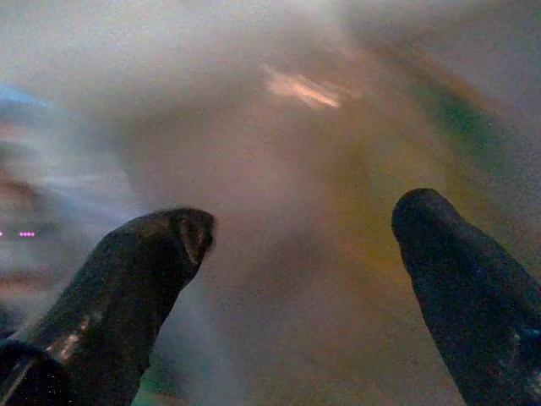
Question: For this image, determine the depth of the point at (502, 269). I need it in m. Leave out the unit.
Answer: 0.064

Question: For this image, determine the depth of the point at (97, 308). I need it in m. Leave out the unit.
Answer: 0.060

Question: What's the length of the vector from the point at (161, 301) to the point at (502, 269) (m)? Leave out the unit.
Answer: 0.072

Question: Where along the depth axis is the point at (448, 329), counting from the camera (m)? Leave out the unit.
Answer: 0.075

